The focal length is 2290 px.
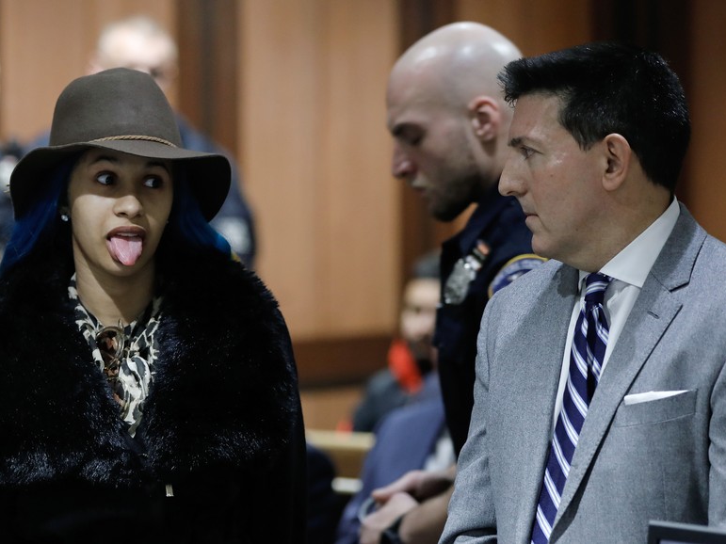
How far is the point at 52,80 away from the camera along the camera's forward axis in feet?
33.6

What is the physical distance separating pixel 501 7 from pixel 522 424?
9161mm

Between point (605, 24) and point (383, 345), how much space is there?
2183 mm

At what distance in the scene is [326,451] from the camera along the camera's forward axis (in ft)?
25.8

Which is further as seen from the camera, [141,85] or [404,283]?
[404,283]

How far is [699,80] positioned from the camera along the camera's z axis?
1210 centimetres

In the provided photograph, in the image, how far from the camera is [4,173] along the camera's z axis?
8.16 meters

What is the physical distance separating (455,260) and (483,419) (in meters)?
1.25

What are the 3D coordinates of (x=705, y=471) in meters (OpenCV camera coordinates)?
(0.46, 0.27, 3.09)

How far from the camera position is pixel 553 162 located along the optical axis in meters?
3.40

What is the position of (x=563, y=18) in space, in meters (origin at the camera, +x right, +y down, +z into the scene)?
(1.10, -1.40, 12.64)

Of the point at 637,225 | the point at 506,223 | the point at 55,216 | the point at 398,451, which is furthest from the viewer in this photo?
the point at 398,451

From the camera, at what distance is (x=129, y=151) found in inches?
148

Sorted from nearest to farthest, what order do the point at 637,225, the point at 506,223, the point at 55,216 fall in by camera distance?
1. the point at 637,225
2. the point at 55,216
3. the point at 506,223

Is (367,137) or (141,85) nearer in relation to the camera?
(141,85)

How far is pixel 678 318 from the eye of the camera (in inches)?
125

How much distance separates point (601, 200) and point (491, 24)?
9.14 m

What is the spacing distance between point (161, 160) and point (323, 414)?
8379 millimetres

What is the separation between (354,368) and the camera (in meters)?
12.6

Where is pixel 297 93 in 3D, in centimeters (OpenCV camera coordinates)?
(-34, -93, 1200)

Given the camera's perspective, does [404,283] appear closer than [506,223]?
No

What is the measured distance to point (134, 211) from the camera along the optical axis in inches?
151

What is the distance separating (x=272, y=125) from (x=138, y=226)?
26.1 ft
